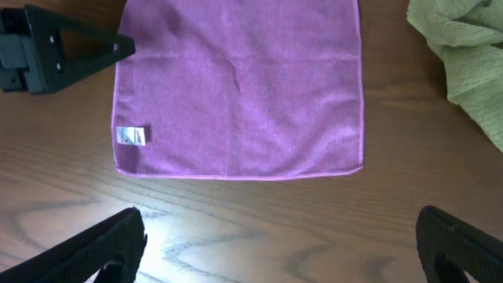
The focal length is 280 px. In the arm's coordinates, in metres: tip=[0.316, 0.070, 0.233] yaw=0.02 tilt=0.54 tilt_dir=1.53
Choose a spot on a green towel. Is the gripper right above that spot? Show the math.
Green towel: pixel (482, 11)
Spot straight below the gripper: (268, 176)
Error right in the picture ≈ 0.247 m
Error up in the picture ≈ 0.193 m
Picture right, in the arm's axes = (cos(yaw), sin(yaw)) = (cos(0.02), sin(0.02)) = (1.000, 0.020)
Picture up, in the arm's axes = (-sin(yaw), cos(yaw)) = (-0.020, 1.000)
Move = error right × picture right + error up × picture up = 0.247 × (1.000, 0.020) + 0.193 × (-0.020, 1.000) = (0.243, 0.198) m
Goal = tip + move = (0.316, 0.070) + (0.243, 0.198) = (0.559, 0.268) m
Length of the move = √(0.243² + 0.198²) = 0.313 m
Lined up (within 0.02 m)? 0.313 ≥ 0.02, so no
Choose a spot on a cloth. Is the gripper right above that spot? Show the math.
Cloth: pixel (238, 88)
Spot straight below the gripper: (268, 176)
Error right in the picture ≈ -0.037 m
Error up in the picture ≈ 0.105 m
Picture right, in the arm's axes = (cos(yaw), sin(yaw)) = (cos(0.02), sin(0.02)) = (1.000, 0.020)
Picture up, in the arm's axes = (-sin(yaw), cos(yaw)) = (-0.020, 1.000)
Move = error right × picture right + error up × picture up = -0.037 × (1.000, 0.020) + 0.105 × (-0.020, 1.000) = (-0.039, 0.104) m
Goal = tip + move = (0.316, 0.070) + (-0.039, 0.104) = (0.277, 0.174) m
Length of the move = √((-0.039)² + 0.104²) = 0.111 m
Lined up (within 0.02 m)? 0.111 ≥ 0.02, so no
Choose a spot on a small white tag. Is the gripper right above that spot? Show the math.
Small white tag: pixel (130, 135)
Spot straight below the gripper: (268, 176)
Error right in the picture ≈ -0.164 m
Error up in the picture ≈ 0.047 m
Picture right, in the arm's axes = (cos(yaw), sin(yaw)) = (cos(0.02), sin(0.02)) = (1.000, 0.020)
Picture up, in the arm's axes = (-sin(yaw), cos(yaw)) = (-0.020, 1.000)
Move = error right × picture right + error up × picture up = -0.164 × (1.000, 0.020) + 0.047 × (-0.020, 1.000) = (-0.165, 0.044) m
Goal = tip + move = (0.316, 0.070) + (-0.165, 0.044) = (0.151, 0.114) m
Length of the move = √((-0.165)² + 0.044²) = 0.171 m
Lined up (within 0.02 m)? 0.171 ≥ 0.02, so no
